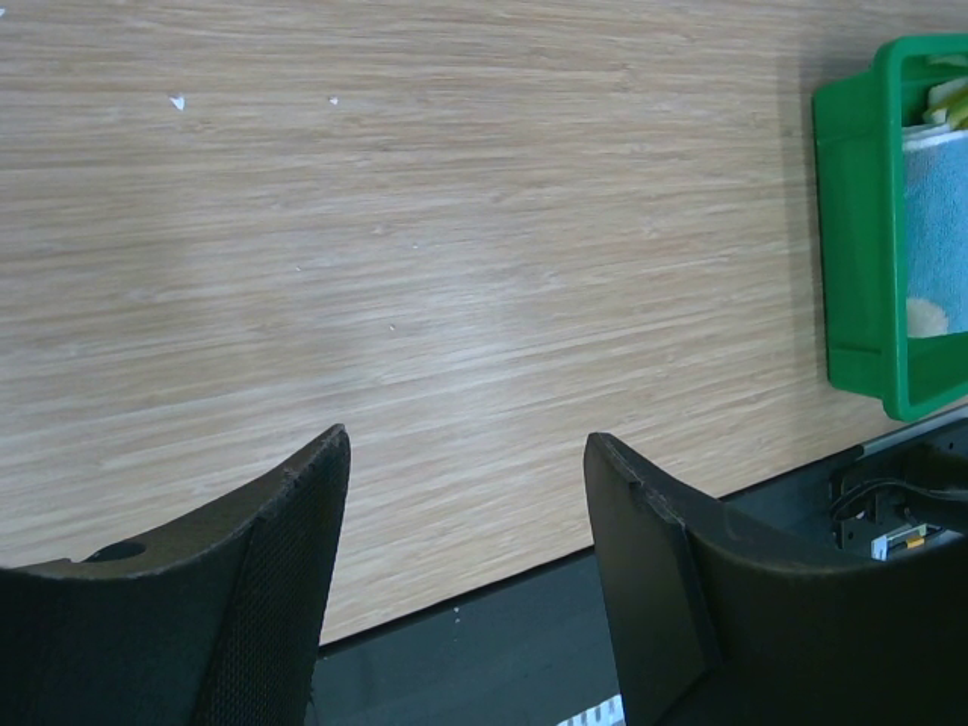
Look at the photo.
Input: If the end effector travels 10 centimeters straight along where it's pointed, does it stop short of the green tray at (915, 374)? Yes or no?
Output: Yes
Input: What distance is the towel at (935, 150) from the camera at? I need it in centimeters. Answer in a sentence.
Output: The camera is separated from the towel by 38.8 centimeters.
